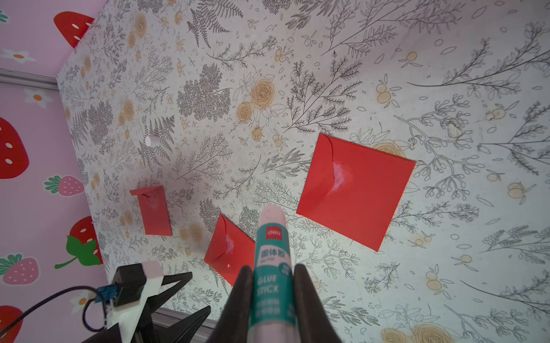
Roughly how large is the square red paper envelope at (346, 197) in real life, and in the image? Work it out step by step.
Actual span ≈ 10.9 cm
Opposite edges: (333, 229), (368, 148)
Apparent span = √((368 − 333)² + (229 − 148)²) = 88 px
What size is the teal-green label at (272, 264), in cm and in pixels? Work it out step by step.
Actual span ≈ 4.2 cm
Opposite edges: (272, 223), (272, 321)
Apparent span = 321 − 223 = 98 px
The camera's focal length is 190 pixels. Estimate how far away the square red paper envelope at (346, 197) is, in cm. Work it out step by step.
Depth = focal length × actual span ÷ apparent span = 190 × 10.9 ÷ 88 = 23.5 cm
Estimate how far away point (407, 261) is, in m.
0.23
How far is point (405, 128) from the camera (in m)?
0.21
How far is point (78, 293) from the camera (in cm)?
64.0
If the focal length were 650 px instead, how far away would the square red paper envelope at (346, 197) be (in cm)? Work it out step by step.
Depth = focal length × actual span ÷ apparent span = 650 × 10.9 ÷ 88 = 80.5 cm
